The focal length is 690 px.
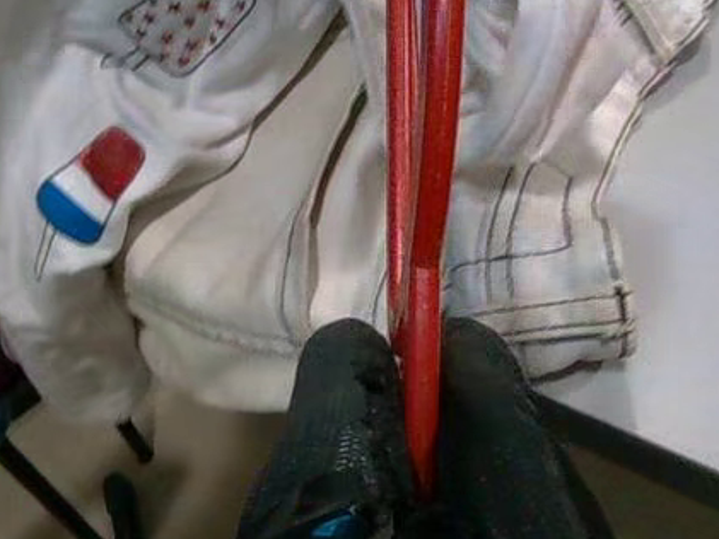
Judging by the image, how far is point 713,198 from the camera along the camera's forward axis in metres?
0.24

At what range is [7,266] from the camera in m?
0.33

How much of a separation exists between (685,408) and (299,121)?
0.629 feet

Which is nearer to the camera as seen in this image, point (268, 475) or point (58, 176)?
point (268, 475)

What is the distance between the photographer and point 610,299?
186 mm

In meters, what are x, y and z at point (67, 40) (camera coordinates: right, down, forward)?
(-0.128, -0.100, 0.303)

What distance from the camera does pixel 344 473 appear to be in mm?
62

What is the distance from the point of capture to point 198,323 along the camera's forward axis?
0.908ft

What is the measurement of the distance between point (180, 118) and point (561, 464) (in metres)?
0.27

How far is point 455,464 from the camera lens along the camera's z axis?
2.56 inches

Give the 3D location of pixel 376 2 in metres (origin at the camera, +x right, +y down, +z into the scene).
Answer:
(0.005, -0.089, 0.235)

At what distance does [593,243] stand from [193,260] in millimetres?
160

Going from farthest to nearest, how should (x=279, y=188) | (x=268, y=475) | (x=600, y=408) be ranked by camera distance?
(x=279, y=188)
(x=600, y=408)
(x=268, y=475)

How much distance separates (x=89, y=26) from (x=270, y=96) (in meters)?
0.08

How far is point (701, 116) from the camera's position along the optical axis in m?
0.28

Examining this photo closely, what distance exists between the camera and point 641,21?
284 millimetres

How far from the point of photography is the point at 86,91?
30.9 cm

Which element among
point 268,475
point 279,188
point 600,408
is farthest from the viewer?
point 279,188

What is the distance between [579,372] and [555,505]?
150 mm

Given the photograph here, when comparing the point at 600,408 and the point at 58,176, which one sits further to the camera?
the point at 58,176

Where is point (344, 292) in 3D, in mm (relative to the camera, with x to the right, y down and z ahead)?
(-6, 9, 235)
